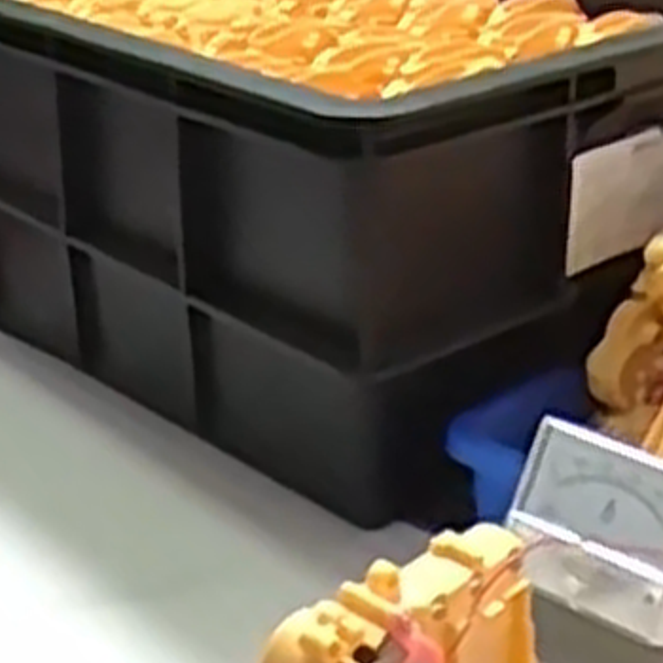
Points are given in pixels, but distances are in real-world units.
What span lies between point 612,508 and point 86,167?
0.370 meters

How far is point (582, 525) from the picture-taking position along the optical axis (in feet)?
1.666

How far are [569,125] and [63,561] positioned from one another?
0.582 m

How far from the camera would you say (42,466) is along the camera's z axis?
1042mm

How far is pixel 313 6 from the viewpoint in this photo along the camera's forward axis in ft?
3.297

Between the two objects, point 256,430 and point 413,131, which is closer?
point 413,131

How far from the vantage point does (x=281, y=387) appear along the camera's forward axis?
0.765m

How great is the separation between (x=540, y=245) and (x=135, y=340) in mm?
252

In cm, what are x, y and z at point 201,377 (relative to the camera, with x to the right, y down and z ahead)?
(-6.8, 2.4, 78.4)

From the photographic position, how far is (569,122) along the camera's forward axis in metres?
0.643

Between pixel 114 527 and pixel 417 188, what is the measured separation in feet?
1.743

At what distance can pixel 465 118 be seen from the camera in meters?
0.608

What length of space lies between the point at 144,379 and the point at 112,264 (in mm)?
69

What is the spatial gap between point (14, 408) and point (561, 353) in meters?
0.425

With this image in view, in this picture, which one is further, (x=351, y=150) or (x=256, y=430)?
(x=256, y=430)

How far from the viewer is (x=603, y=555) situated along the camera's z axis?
49.5 centimetres

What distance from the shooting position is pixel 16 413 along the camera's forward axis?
1016mm

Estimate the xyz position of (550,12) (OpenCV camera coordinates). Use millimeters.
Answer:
(132, -194, 921)

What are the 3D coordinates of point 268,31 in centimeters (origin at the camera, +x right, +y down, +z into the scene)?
(-3.9, -18.2, 91.2)

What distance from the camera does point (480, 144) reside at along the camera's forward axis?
61.8 centimetres
